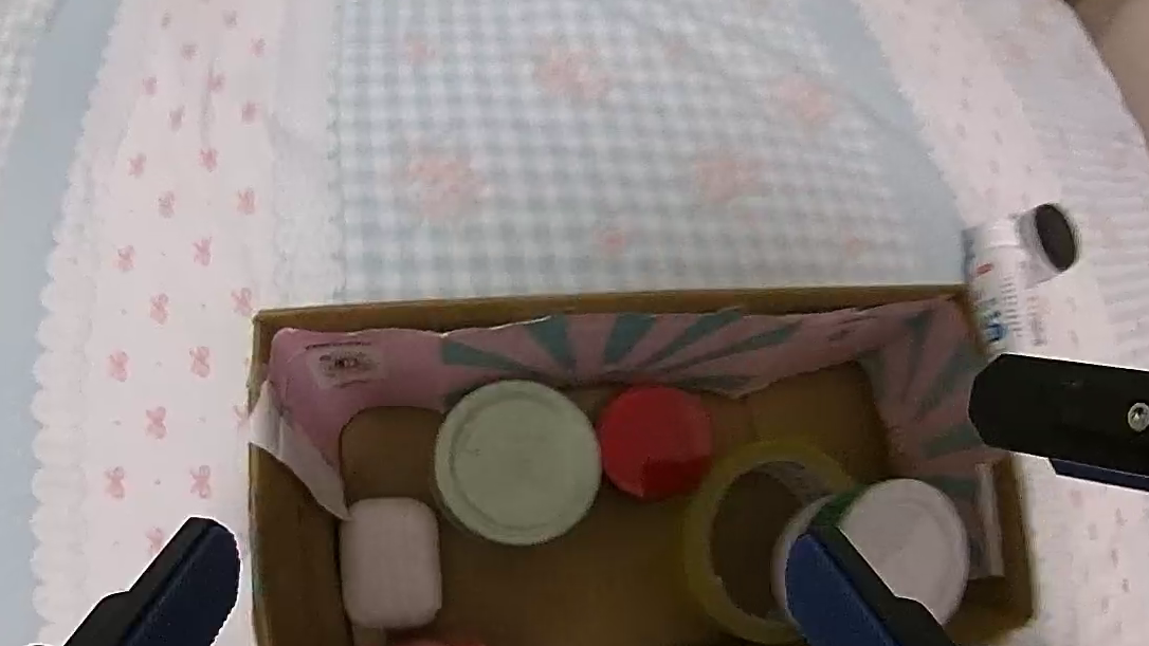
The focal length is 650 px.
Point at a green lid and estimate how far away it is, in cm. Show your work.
Pixel: (516, 465)
Edges: (434, 463), (600, 463)
Apparent size = 600 - 434 = 166 px
True size ≈ 7.1 cm
Depth = focal length · true size / apparent size = 650 · 7.1 / 166 = 27.8 cm
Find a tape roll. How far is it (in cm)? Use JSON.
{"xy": [787, 461], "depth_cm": 28.9}
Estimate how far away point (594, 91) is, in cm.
39.5
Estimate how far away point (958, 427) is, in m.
0.272
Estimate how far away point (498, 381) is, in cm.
27.9
